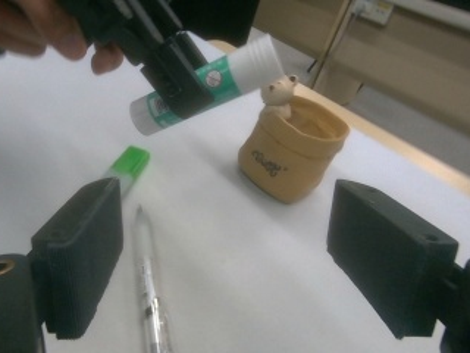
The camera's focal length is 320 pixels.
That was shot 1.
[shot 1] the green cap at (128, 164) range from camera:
28.8 centimeters.
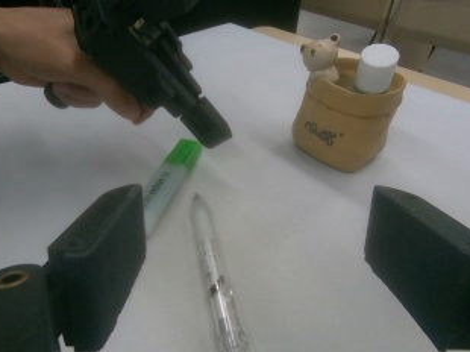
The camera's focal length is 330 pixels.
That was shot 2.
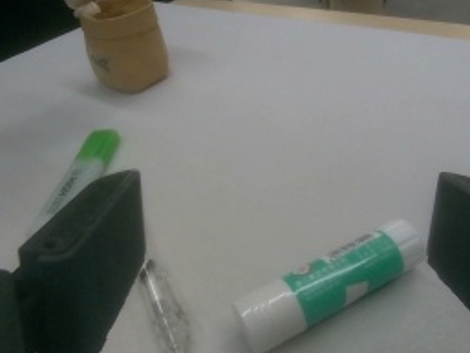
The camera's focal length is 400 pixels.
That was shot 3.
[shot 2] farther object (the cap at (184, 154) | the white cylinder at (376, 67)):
The cap.
